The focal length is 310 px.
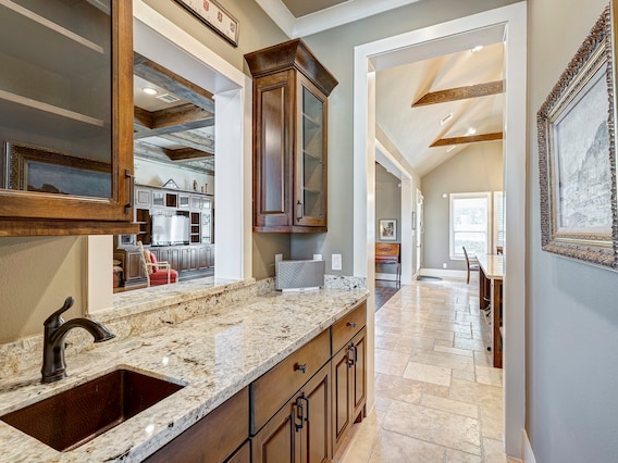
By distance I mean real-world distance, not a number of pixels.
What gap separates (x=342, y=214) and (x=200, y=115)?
2.82 meters

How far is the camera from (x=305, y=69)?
6.60 feet

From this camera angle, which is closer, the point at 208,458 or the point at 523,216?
the point at 208,458

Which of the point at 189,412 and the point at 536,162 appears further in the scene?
the point at 536,162

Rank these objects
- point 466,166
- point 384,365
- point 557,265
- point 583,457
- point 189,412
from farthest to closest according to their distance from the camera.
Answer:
1. point 466,166
2. point 384,365
3. point 557,265
4. point 583,457
5. point 189,412

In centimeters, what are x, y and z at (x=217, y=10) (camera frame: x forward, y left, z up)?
(176, 52, 126)

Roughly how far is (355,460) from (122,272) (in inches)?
246

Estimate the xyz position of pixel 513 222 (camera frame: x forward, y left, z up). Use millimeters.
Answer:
(1880, -1263, 57)

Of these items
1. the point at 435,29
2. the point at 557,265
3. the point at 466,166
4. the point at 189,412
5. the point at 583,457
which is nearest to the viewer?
the point at 189,412

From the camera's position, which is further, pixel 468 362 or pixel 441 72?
pixel 441 72

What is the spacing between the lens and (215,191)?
6.88 ft

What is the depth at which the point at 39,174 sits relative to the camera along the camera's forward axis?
812mm

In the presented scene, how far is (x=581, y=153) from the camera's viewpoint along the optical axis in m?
1.06

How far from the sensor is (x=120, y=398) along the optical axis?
3.39ft

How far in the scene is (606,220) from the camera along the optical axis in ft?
2.84

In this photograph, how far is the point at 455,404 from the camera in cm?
241

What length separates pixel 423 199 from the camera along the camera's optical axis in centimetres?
913

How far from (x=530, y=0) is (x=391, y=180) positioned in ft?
21.0

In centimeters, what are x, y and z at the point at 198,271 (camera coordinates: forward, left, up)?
(838, 298, -108)

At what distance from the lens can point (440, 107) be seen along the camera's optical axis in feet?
17.4

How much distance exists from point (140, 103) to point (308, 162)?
3318 millimetres

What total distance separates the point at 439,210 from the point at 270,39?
8.03 meters

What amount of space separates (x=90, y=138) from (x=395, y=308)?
513cm
